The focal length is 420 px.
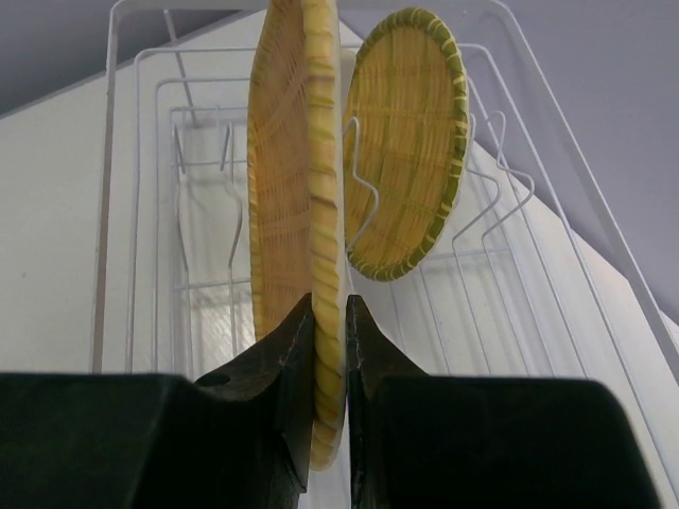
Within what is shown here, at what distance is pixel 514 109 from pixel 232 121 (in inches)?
10.27

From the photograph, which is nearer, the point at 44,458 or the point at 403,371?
the point at 44,458

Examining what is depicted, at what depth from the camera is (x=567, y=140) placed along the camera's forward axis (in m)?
0.360

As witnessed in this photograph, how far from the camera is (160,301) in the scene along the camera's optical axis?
0.314 m

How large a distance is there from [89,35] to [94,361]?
12.83 inches

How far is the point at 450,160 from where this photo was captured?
219 mm

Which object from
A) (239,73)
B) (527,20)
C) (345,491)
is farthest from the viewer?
(239,73)

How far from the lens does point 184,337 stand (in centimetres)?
30.5

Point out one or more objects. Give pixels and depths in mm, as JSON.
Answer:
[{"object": "orange woven plate", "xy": [288, 180], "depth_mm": 203}, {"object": "rack", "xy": [139, 212], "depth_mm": 341}, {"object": "small round yellow plate", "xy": [408, 139], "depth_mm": 257}]

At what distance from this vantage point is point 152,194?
350 mm

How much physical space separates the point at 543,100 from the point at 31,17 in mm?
456

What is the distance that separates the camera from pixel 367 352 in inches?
3.59

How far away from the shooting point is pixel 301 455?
0.336 feet

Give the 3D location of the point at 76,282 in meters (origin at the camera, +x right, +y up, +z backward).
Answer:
(-0.204, -0.023, -0.311)

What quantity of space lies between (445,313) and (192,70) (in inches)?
13.31

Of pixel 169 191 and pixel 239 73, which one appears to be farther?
pixel 239 73

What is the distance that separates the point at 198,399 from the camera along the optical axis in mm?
41

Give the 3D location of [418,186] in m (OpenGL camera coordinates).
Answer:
(0.042, 0.039, -0.245)
